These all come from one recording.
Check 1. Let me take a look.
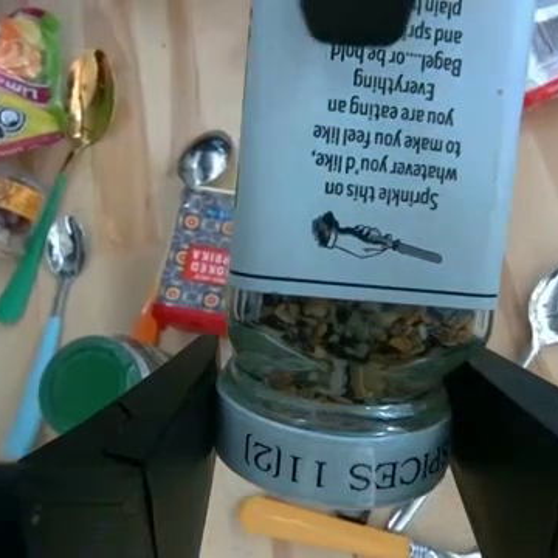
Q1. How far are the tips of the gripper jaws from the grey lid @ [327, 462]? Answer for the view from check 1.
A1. 34 mm

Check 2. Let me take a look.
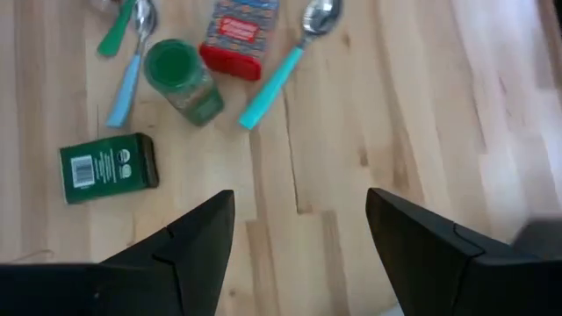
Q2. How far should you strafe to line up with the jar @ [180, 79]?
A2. left 87 mm

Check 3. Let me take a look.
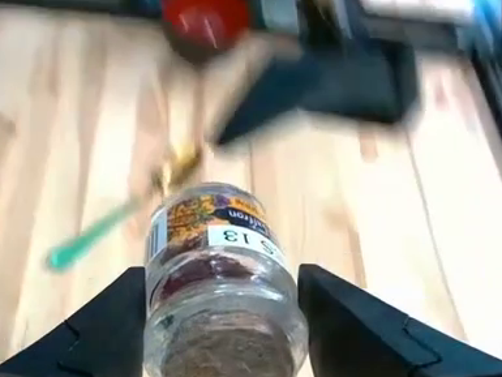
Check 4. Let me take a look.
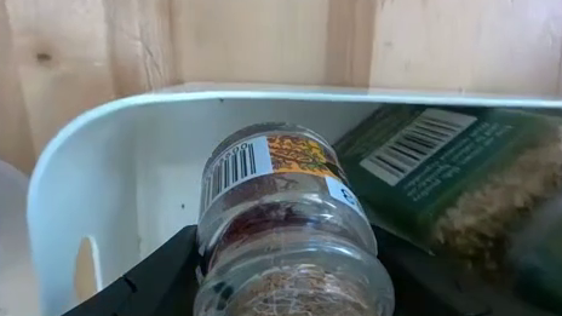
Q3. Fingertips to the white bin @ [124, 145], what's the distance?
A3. 78 mm

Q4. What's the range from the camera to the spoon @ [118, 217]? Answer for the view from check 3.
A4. 454 mm

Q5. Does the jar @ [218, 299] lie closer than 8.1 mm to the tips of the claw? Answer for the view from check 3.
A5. no

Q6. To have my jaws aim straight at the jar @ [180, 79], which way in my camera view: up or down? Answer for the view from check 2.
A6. up

